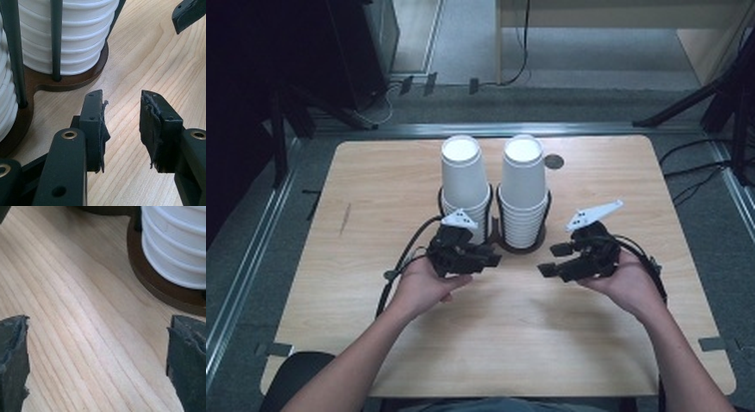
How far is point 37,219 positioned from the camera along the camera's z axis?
0.24 m

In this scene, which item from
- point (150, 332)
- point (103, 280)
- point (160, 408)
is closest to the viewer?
point (160, 408)

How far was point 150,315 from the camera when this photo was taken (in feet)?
0.60

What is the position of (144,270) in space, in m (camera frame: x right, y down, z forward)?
(0.025, -0.023, 0.188)

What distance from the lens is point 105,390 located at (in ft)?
0.55

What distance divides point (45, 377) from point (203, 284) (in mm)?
105

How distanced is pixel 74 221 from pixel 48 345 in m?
0.10

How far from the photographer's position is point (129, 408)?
160 mm

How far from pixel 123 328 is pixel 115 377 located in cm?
3.1

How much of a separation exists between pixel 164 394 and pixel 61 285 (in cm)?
9.7

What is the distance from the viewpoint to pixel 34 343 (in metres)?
0.19

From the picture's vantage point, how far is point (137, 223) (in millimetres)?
195

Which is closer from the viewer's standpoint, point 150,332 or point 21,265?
point 150,332

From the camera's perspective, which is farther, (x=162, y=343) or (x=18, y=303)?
(x=18, y=303)

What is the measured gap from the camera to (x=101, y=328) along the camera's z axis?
0.18 m

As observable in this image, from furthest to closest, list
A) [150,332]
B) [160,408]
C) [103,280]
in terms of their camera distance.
[103,280]
[150,332]
[160,408]

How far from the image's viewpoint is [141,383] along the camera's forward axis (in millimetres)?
165

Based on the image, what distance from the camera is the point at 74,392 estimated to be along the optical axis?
0.17 metres

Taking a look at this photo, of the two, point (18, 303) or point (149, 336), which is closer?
point (149, 336)

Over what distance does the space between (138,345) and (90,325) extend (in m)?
0.03

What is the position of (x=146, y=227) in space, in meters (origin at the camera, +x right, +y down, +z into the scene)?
(0.024, -0.045, 0.169)

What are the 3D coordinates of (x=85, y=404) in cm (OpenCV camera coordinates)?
(-1.0, 5.4, 16.4)

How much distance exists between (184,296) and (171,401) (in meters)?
0.06
